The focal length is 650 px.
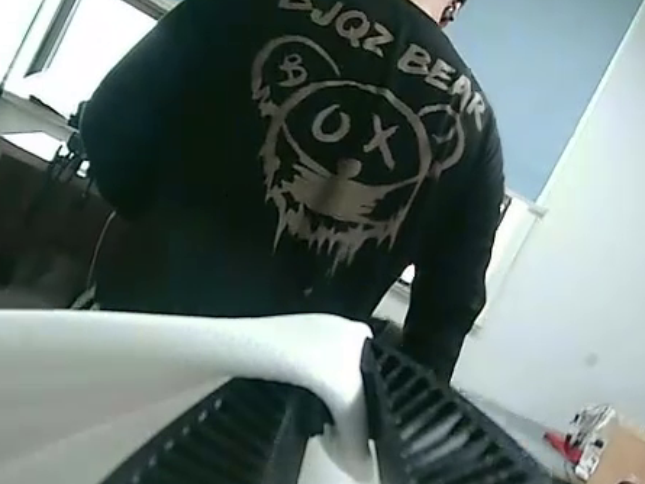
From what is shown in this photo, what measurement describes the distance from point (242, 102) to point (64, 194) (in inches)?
35.85

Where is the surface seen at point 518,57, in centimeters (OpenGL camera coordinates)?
(67.0, 63.4, -220.5)

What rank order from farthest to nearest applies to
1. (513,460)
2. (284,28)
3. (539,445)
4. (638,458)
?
(539,445) → (638,458) → (284,28) → (513,460)

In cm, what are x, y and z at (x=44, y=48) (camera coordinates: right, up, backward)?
(-84.2, 58.9, -209.5)

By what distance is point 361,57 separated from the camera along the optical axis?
744mm

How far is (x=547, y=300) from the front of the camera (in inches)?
92.32

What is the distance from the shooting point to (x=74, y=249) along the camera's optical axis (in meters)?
1.564

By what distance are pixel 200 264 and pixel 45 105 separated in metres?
1.584

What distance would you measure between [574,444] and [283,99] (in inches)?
74.16

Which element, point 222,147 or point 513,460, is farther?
point 222,147

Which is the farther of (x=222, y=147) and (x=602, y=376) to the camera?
(x=602, y=376)

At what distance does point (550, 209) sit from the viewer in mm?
2306

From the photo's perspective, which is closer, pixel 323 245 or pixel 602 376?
pixel 323 245

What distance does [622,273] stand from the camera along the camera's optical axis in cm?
237.3

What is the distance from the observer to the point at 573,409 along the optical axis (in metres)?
2.400

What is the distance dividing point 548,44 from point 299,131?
1772 mm

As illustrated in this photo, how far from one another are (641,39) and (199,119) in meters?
2.081

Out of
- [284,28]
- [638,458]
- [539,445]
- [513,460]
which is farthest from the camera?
[539,445]

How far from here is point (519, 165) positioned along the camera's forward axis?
225.5 cm

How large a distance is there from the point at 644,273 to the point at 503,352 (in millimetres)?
626

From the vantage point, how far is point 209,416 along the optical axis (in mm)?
108

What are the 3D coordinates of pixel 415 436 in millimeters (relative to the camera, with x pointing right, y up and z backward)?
(15, -31, -102)

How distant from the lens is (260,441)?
0.336 ft
